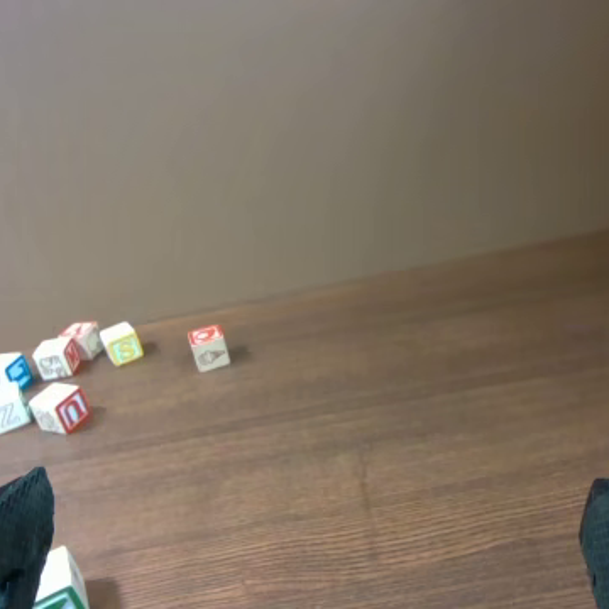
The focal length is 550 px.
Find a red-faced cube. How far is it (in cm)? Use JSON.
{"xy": [58, 405], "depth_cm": 44.6}
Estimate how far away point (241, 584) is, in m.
0.299
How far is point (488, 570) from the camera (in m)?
0.283
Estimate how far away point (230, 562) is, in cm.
31.4
